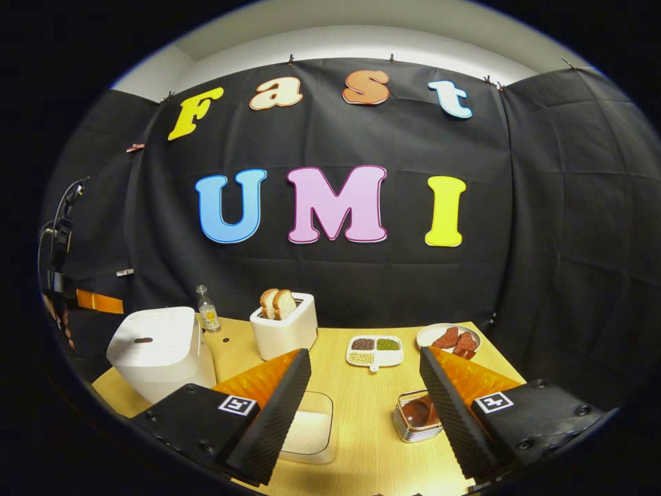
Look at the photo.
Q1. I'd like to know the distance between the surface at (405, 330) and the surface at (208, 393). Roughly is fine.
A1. Looks like 0.72 m.

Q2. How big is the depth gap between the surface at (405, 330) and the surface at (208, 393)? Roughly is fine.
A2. Close to 0.61 m.

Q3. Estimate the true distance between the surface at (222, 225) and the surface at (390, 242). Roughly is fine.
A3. About 0.67 m, straight-line.

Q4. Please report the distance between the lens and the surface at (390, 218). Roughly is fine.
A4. About 0.79 m from the camera.

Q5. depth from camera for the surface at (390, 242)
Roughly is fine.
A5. Maybe 0.80 m.

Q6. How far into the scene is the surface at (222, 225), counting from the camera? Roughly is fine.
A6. The depth is 0.81 m.

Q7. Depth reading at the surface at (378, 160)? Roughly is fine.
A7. Its depth is about 0.76 m.

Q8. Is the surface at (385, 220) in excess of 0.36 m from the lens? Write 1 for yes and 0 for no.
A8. 1

